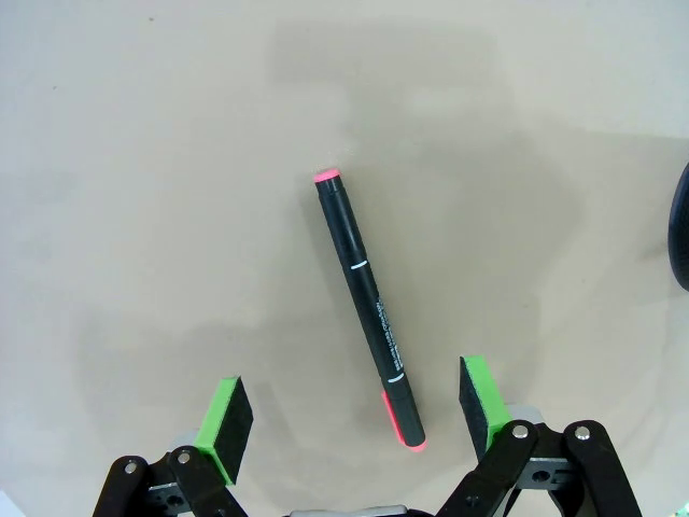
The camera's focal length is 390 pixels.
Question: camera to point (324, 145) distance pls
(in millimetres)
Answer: 134

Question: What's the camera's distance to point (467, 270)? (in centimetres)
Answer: 14.9

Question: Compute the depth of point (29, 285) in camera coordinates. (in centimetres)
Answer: 16.1

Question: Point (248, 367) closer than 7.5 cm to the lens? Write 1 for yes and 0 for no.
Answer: 0

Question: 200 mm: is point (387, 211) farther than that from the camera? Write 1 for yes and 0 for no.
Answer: 0

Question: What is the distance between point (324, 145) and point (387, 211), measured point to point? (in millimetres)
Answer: 33

